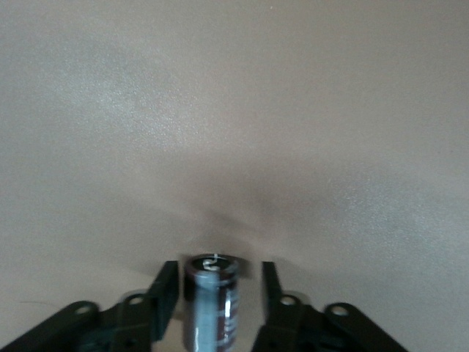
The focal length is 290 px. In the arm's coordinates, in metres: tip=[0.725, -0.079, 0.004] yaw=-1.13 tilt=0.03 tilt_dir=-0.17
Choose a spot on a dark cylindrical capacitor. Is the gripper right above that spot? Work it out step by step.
Dark cylindrical capacitor: at (210, 274)
Where the gripper would land: (219, 286)
Error right in the image ≈ -0.003 m
Error up in the image ≈ 0.016 m
Image right, in the arm's axes = (cos(yaw), sin(yaw)) = (cos(-1.13), sin(-1.13)) = (0.427, -0.904)
Image up, in the arm's axes = (-sin(yaw), cos(yaw)) = (0.904, 0.427)
Move = error right × image right + error up × image up = -0.003 × (0.427, -0.904) + 0.016 × (0.904, 0.427) = (0.013, 0.010) m
New position = tip + move = (0.725, -0.079) + (0.013, 0.010) = (0.738, -0.069) m
Distance to move = √(0.013² + 0.010²) = 0.016 m
Lined up (within 0.02 m)? 0.016 < 0.02, so yes
